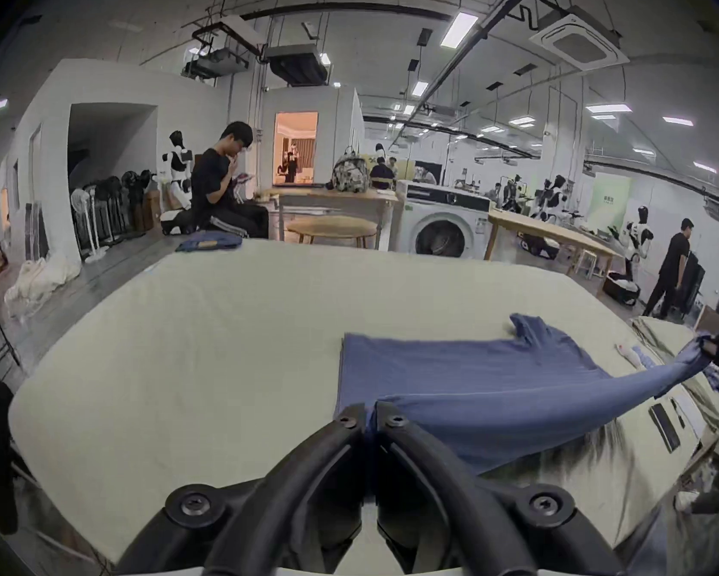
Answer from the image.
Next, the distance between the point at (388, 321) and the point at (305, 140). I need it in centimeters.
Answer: 668.2
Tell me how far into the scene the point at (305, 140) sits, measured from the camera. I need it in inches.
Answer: 224.5
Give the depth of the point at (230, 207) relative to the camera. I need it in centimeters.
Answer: 158.0
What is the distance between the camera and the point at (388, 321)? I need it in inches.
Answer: 23.0
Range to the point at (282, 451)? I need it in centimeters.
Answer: 27.9
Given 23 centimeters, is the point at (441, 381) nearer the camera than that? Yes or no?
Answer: No
